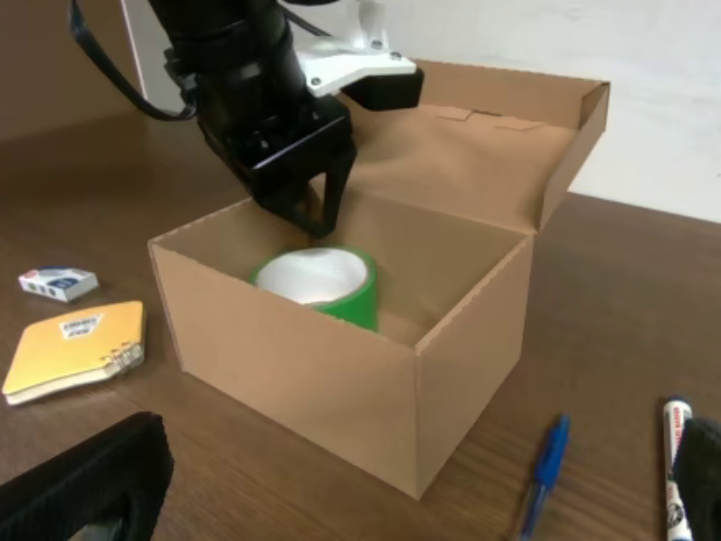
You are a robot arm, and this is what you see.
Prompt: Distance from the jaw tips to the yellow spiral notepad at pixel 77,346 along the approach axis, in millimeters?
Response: Approx. 228 millimeters.

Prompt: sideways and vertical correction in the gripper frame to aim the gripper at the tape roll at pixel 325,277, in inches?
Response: The sideways and vertical offset from the gripper's axis to the tape roll at pixel 325,277 is 2.8 inches left and 4.1 inches down.

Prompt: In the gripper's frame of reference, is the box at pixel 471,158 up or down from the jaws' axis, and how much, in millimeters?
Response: For the arm to point straight at the box at pixel 471,158, its up/down shift in gripper coordinates is 37 millimeters down.

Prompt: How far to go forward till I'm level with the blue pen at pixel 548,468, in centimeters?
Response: Still 14.0 centimeters.

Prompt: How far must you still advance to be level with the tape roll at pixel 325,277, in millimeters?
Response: 257 millimeters or so.

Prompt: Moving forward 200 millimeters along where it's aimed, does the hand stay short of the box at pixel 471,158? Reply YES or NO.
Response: YES.

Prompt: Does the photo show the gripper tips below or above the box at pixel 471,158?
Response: In the photo, the gripper tips are below the box at pixel 471,158.

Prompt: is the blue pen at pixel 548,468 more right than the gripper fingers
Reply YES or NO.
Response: YES.

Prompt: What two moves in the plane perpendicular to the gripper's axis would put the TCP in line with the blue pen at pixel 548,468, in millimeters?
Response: To line the gripper up with the blue pen at pixel 548,468 in its own frame, it should move 66 millimeters right and 159 millimeters down.

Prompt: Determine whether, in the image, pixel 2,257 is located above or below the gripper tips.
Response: In the image, pixel 2,257 is above the gripper tips.

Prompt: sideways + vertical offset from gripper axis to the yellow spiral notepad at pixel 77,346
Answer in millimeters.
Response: Move the gripper 241 millimeters left and 144 millimeters down.

